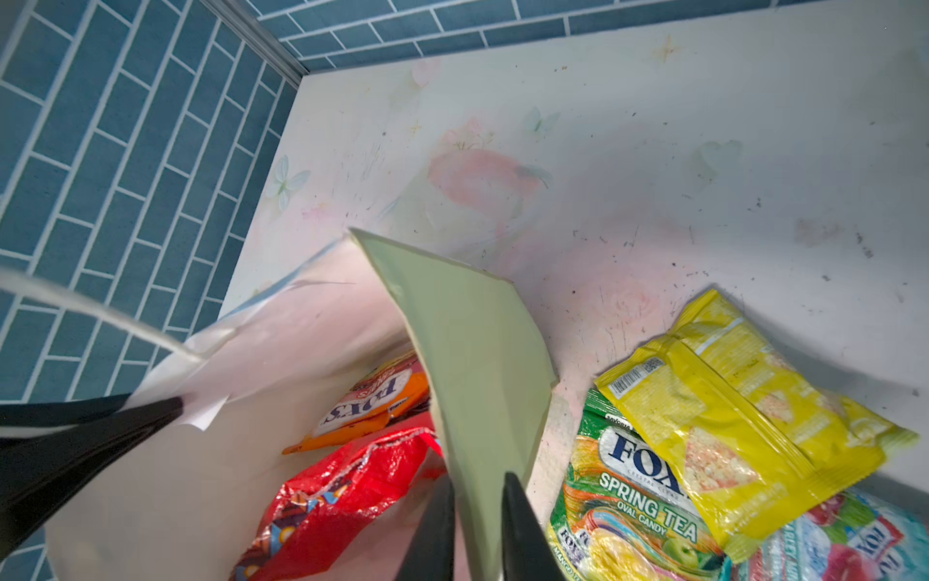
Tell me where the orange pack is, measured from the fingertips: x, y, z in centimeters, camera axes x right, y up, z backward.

(-6.4, -1.7, -16.0)

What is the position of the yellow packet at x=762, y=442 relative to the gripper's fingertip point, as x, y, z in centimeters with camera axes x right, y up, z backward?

(20.3, -3.9, -13.2)

